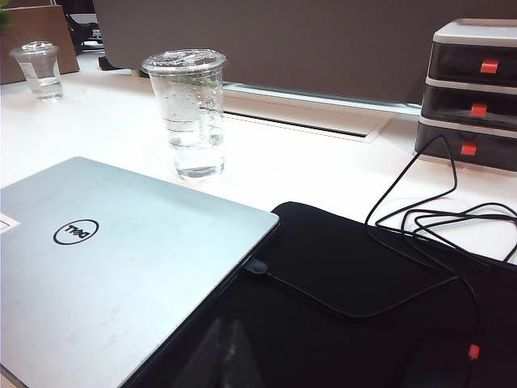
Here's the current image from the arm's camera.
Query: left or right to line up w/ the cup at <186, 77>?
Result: left
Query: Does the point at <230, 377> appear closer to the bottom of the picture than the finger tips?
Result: yes
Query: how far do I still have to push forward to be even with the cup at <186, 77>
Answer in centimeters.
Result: 33.3 cm
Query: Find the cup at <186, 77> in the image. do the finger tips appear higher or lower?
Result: lower
